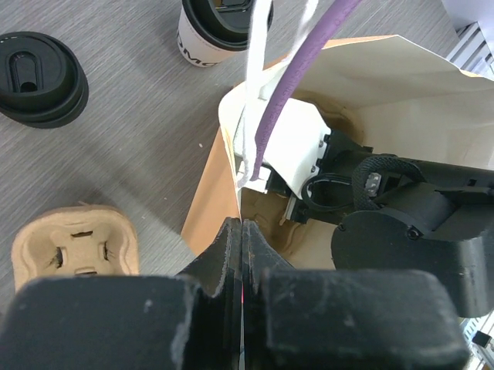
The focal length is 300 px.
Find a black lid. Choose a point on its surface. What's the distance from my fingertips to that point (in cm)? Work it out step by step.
Where the fingertips would meet: pixel (240, 223), depth: about 14.9 cm
Black lid: pixel (42, 75), depth: about 27.9 cm
Forward = object depth - fingertip depth = 27.9 - 14.9 = 13.0 cm
Right of the fingertips: about -18.7 cm
Down from the fingertips: about -12.1 cm
Distance = sqrt(forward^2 + right^2 + down^2) = sqrt(13.0^2 + (-18.7)^2 + (-12.1)^2) = 25.8 cm
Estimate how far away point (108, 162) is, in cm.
34.8
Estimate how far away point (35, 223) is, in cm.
26.8
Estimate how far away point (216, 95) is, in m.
0.39
